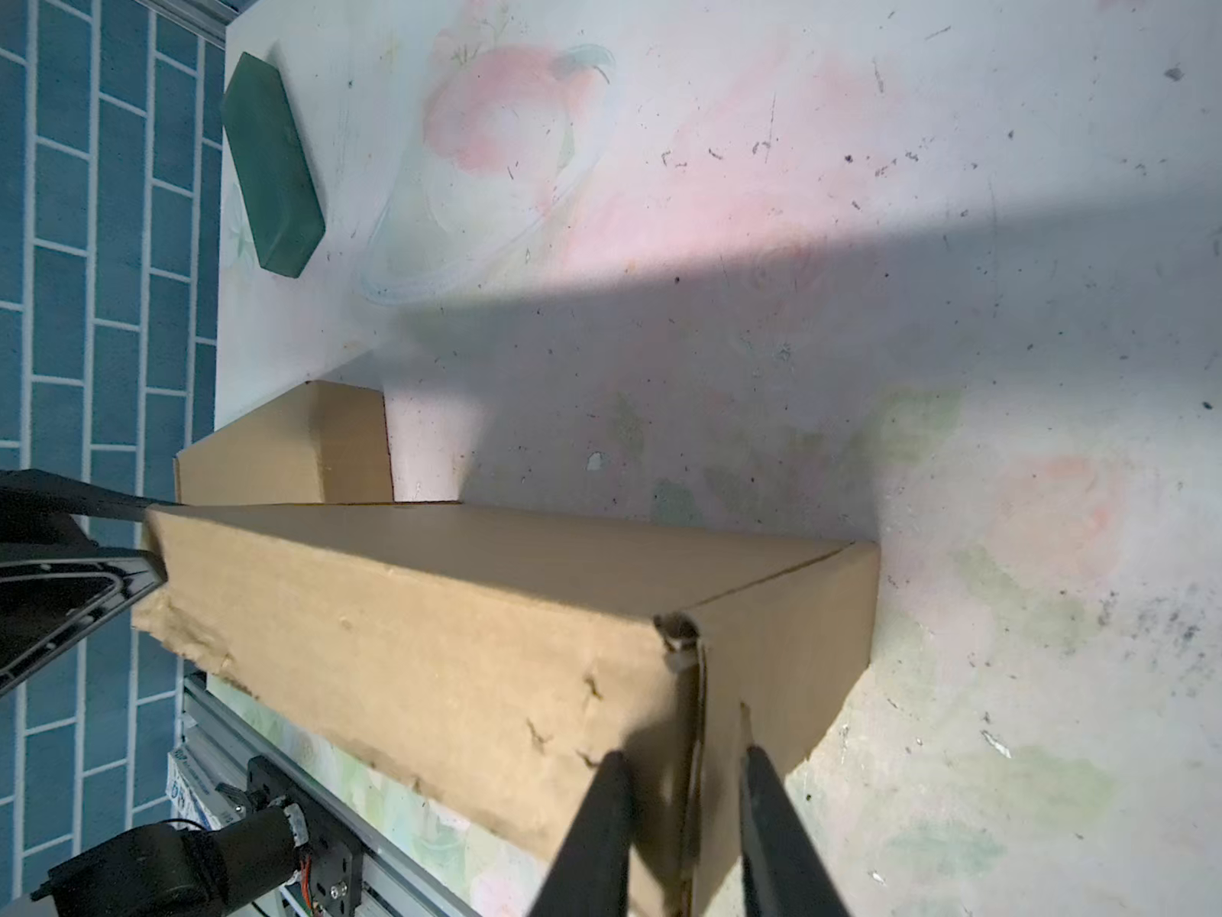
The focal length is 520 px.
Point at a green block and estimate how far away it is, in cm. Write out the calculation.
Location: (287, 224)
Edges: (243, 53), (299, 274)
Apparent size = √((299 − 243)² + (274 − 53)²) = 228 px
Actual size ≈ 20.3 cm
Distance = focal length × actual size / apparent size = 520 × 20.3 / 228 = 46.3 cm
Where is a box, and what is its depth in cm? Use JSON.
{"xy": [486, 644], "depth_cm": 10.7}
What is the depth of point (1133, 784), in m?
0.183
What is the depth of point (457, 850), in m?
0.376
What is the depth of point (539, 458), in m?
0.330
